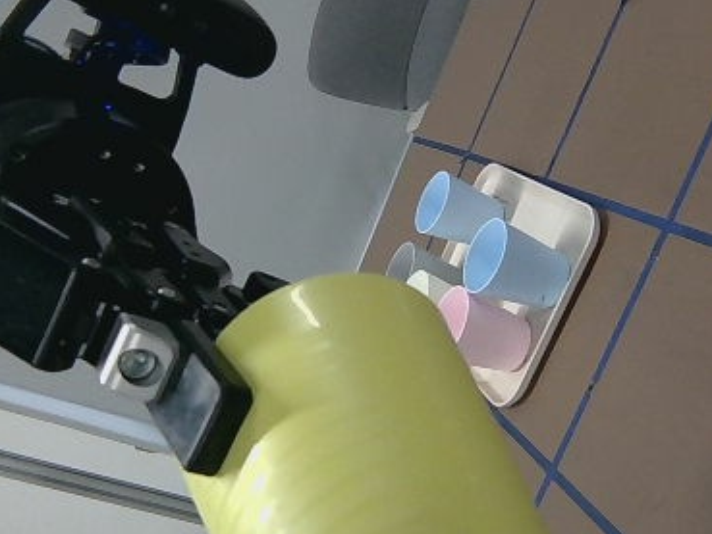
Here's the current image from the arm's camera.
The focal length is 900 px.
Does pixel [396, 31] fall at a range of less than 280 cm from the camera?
yes
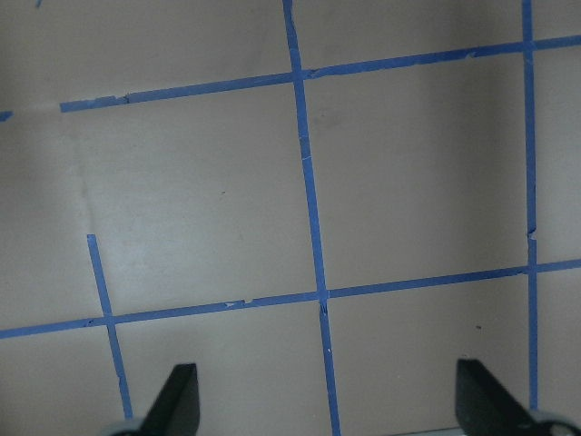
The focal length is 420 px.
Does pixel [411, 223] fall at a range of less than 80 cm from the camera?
yes
